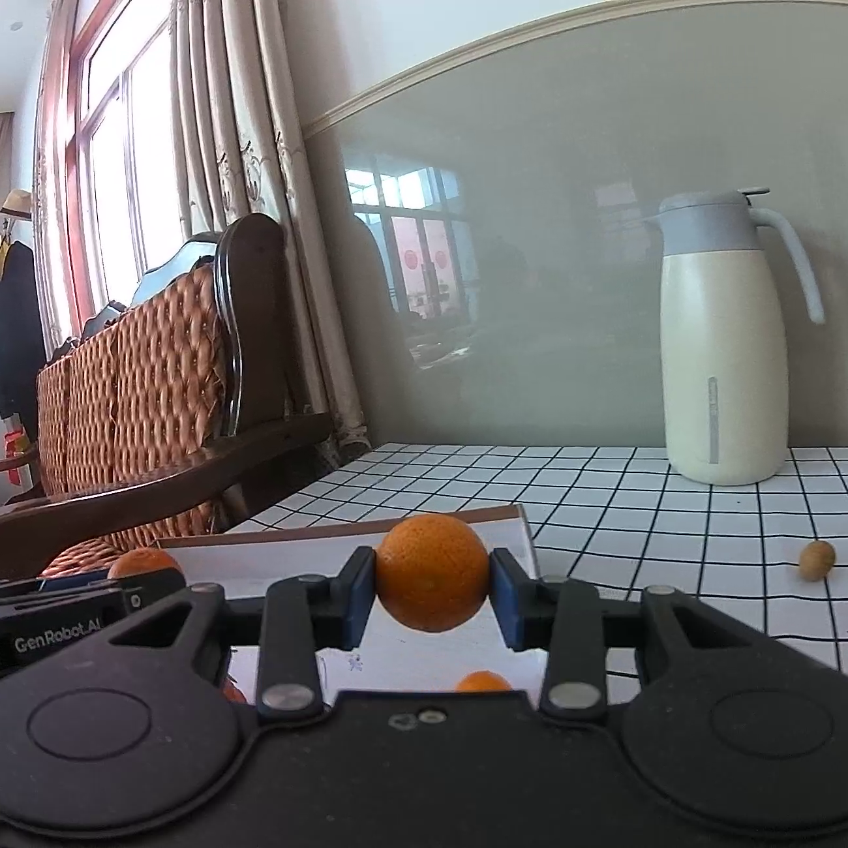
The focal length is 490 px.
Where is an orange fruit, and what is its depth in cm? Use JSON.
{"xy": [432, 563], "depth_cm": 12.4}
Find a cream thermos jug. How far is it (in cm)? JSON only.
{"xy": [725, 369], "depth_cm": 36.5}
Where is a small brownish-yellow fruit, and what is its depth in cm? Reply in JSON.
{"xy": [820, 554], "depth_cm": 23.4}
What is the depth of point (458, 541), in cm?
13.0
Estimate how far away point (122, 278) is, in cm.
138.2
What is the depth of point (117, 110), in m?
1.201
